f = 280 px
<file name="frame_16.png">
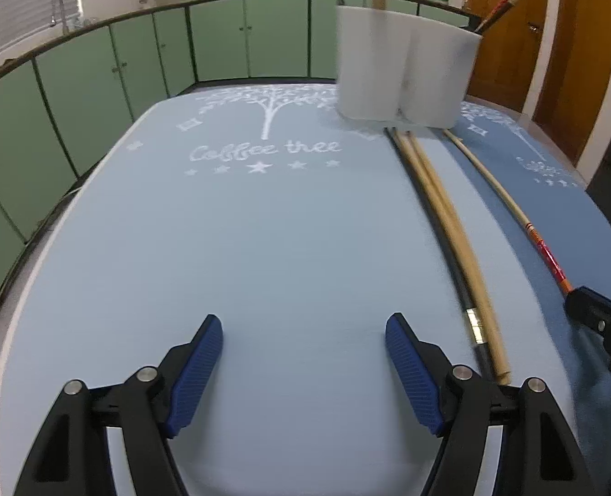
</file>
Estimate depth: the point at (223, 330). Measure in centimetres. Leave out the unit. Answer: 13
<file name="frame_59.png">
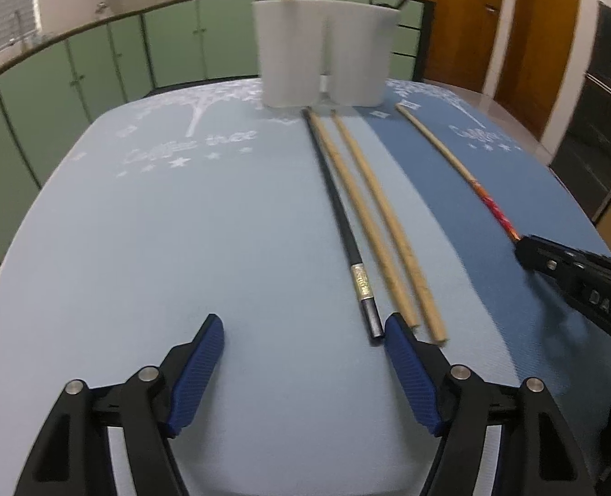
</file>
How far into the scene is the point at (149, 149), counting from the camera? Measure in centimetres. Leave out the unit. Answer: 23
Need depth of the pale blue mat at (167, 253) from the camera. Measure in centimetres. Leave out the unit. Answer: 15
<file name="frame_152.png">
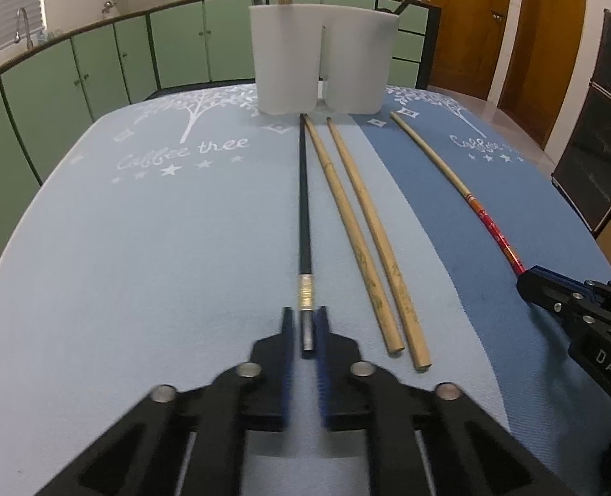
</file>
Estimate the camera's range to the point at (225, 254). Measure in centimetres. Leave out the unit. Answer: 15
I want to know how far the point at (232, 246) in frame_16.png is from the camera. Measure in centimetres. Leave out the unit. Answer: 16
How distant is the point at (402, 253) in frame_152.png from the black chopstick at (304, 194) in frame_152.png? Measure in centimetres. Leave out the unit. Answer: 7
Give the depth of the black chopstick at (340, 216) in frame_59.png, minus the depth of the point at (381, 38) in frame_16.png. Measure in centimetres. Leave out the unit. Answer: -3
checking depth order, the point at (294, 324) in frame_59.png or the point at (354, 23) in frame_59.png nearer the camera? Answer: point at (294, 324) in frame_59.png
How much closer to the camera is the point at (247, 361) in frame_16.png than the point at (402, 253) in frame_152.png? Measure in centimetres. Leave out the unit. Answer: 4
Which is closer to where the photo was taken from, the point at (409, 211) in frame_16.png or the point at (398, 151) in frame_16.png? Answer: point at (409, 211) in frame_16.png
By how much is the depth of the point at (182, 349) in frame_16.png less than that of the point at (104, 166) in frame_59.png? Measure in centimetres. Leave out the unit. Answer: 13
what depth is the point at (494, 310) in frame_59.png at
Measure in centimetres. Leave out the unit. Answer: 13
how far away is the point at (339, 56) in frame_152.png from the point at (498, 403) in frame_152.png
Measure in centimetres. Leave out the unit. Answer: 31
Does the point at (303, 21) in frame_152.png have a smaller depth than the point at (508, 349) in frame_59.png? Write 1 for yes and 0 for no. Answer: 0
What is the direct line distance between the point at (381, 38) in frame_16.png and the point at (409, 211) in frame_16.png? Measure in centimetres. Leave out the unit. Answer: 17
